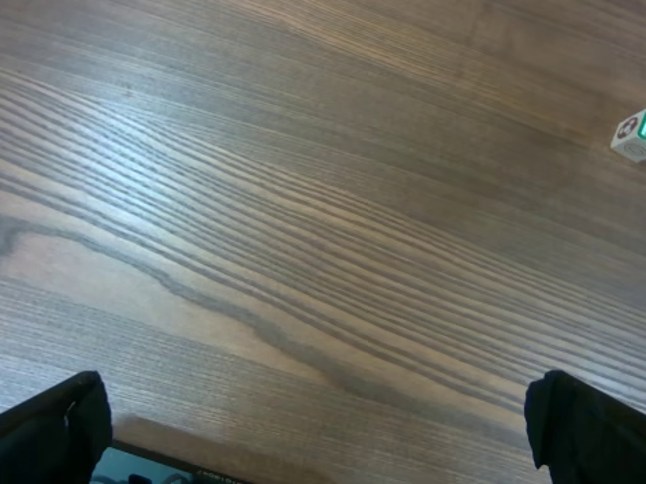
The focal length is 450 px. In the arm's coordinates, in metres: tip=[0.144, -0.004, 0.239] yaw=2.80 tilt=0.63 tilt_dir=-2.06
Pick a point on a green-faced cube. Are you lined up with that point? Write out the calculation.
Green-faced cube: at (645, 130)
Where the gripper would land if it went straight down: (289, 336)
Error right in the image ≈ 0.296 m
Error up in the image ≈ 0.173 m
Image right, in the arm's axes = (cos(yaw), sin(yaw)) = (cos(2.80), sin(2.80)) = (-0.942, 0.335)
Image up, in the arm's axes = (-sin(yaw), cos(yaw)) = (-0.335, -0.942)
Move = error right × image right + error up × image up = 0.296 × (-0.942, 0.335) + 0.173 × (-0.335, -0.942) = (-0.337, -0.064) m
New position = tip + move = (0.144, -0.004) + (-0.337, -0.064) = (-0.193, -0.068) m
Distance to move = √((-0.337)² + (-0.064)²) = 0.343 m
Lined up (within 0.02 m)? 0.343 ≥ 0.02, so no
